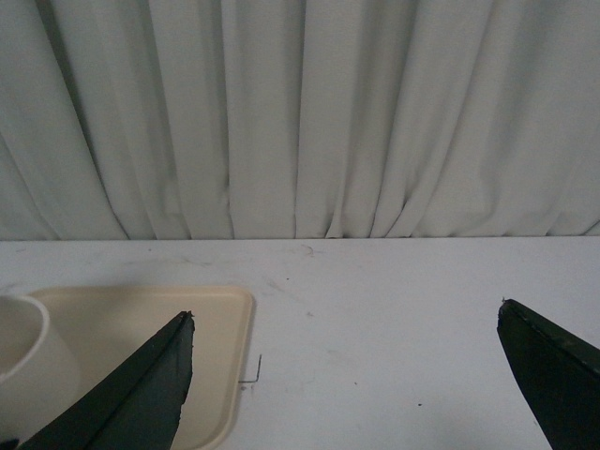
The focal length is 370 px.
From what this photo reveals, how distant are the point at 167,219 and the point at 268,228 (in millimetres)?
164

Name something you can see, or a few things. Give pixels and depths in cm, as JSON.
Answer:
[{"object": "pale pleated curtain", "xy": [300, 112], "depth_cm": 48.7}, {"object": "white worktop", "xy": [394, 299], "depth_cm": 50.6}]

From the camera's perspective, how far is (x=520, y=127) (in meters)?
0.513

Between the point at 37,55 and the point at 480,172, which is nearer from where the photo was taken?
the point at 37,55

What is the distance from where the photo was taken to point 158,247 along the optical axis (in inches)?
24.25

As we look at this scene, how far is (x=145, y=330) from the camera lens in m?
0.454

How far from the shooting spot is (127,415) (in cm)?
6.9

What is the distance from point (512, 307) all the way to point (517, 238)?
63.0cm

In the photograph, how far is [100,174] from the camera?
55.4 centimetres

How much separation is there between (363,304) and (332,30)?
1.111 feet

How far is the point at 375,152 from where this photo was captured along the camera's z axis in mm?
535

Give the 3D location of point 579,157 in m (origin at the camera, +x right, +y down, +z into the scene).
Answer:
(0.404, -0.105, 0.534)

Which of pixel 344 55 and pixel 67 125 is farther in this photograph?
pixel 67 125

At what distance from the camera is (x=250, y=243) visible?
62.6 cm

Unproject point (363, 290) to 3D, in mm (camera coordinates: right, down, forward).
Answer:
(88, 85, 521)

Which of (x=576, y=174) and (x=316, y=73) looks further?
(x=576, y=174)

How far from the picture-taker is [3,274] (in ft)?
1.825

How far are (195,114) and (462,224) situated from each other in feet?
1.477
